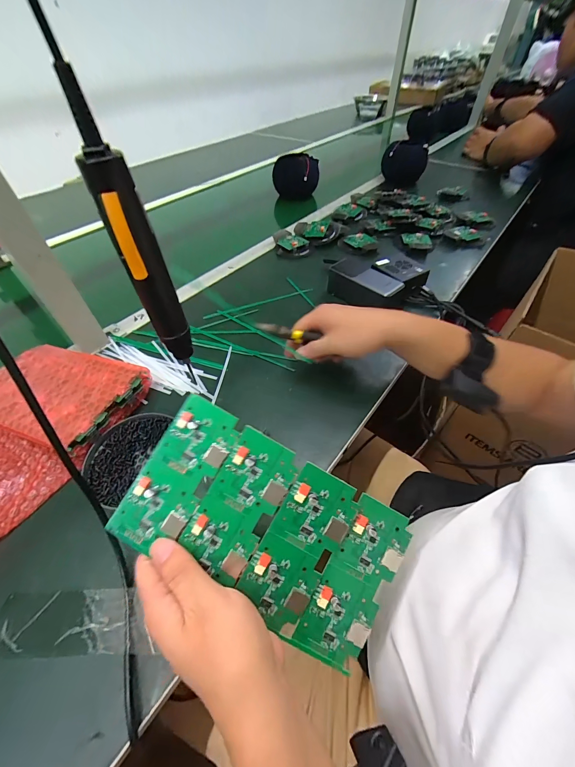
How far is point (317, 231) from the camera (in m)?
0.683
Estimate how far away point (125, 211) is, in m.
0.235
